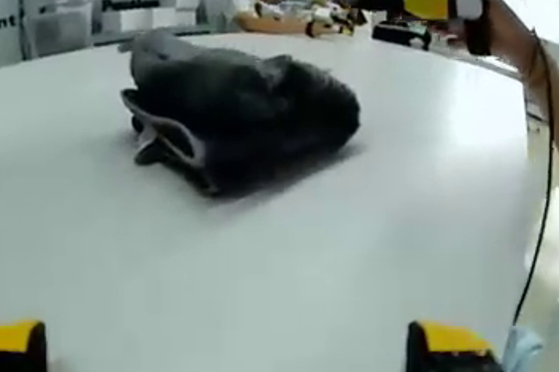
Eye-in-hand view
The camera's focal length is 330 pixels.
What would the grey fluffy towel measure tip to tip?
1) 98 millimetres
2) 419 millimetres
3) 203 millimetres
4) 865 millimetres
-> 3
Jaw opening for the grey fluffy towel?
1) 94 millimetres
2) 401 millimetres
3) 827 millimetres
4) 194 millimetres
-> 1
